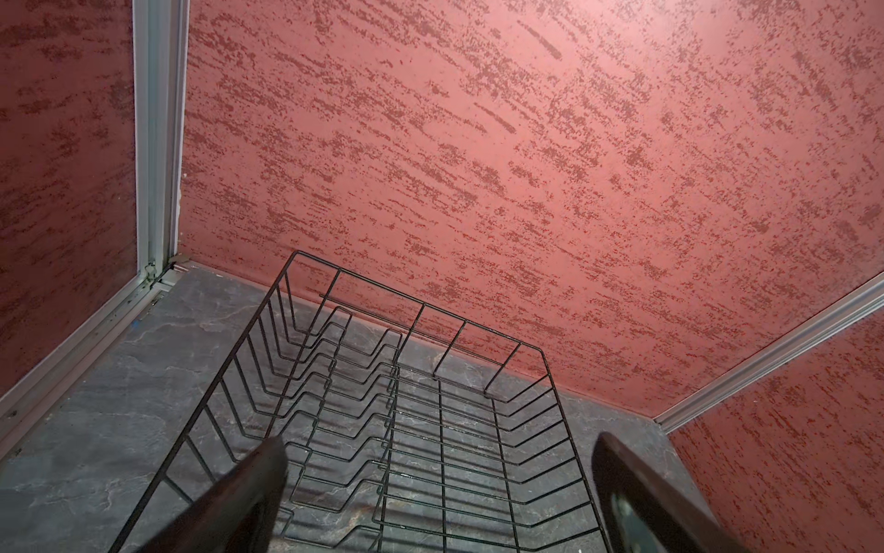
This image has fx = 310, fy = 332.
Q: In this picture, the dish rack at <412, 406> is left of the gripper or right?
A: left
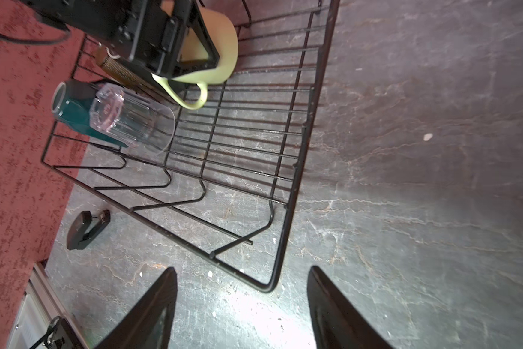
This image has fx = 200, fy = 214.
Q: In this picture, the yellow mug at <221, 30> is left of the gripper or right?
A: left
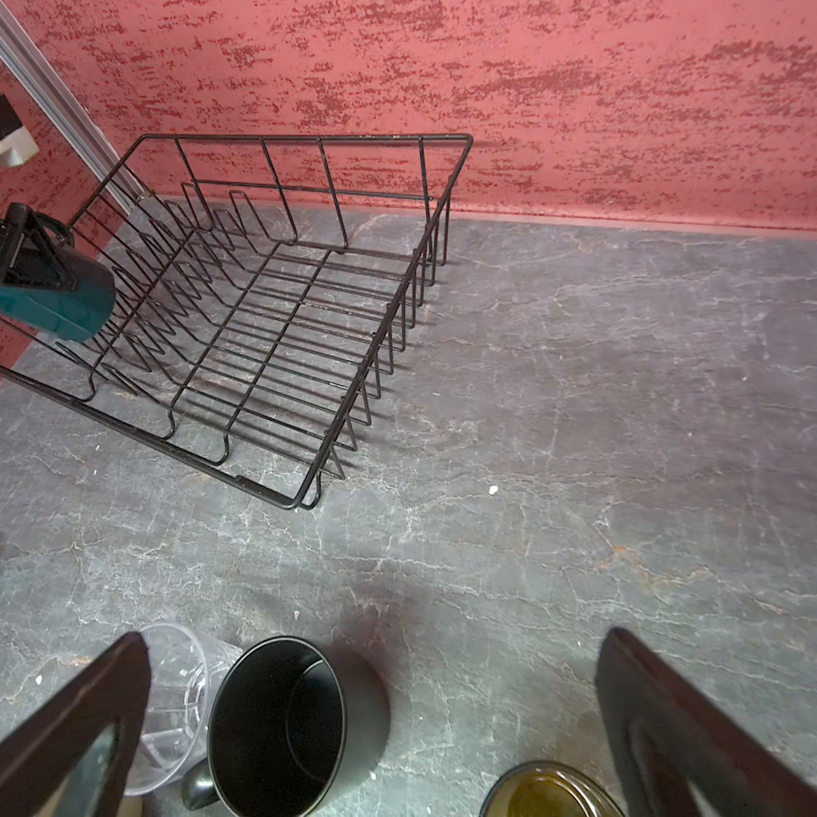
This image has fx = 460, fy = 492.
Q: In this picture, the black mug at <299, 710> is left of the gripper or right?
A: left
